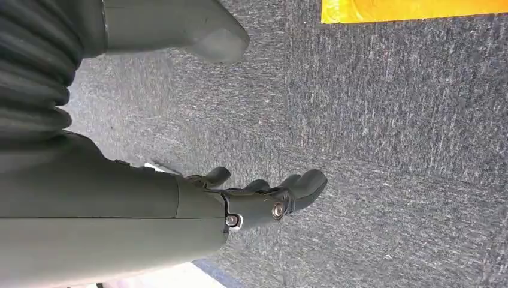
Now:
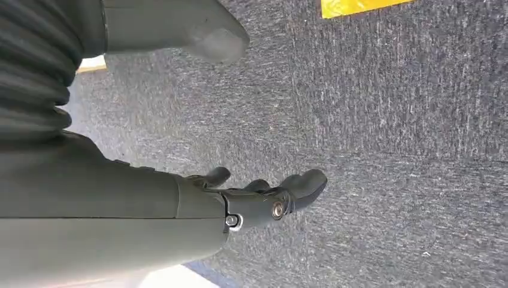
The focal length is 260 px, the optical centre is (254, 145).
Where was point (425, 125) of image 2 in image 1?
[402, 140]
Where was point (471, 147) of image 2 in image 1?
[440, 165]
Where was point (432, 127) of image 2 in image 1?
[408, 142]
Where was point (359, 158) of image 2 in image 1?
[339, 161]
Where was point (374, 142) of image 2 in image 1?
[355, 149]
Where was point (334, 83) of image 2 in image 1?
[325, 88]
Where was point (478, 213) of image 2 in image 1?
[438, 226]
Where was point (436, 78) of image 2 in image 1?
[418, 97]
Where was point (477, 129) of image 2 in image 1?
[448, 149]
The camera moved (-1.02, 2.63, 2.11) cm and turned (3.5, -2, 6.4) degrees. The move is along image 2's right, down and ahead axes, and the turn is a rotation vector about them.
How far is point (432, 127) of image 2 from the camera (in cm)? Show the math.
Same point in image 1: (408, 142)
Lens distortion: small
Without the rotation = (408, 142) rotated by (-3.5, 2, -6.4) degrees = (420, 140)
Disparity in y = 140 - 127 = 13 px
Pixels from centre = 140 - 145 = -5 px
Depth = (focal length · move down - pixels from centre · move ahead) / disparity = (260 · 2.63 - (-5) · 2.11) / 13 = (683.8 - (-10.55)) / 13 = 694.35 / 13 = 53.4 cm
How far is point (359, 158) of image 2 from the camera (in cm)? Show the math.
Same point in image 1: (339, 161)
Lens distortion: small
Without the rotation = (339, 161) rotated by (-3.5, 2, -6.4) degrees = (352, 167)
Disparity in y = 167 - 158 = 9 px, too small to triangulate
Estimated depth ≈ 66.1 cm
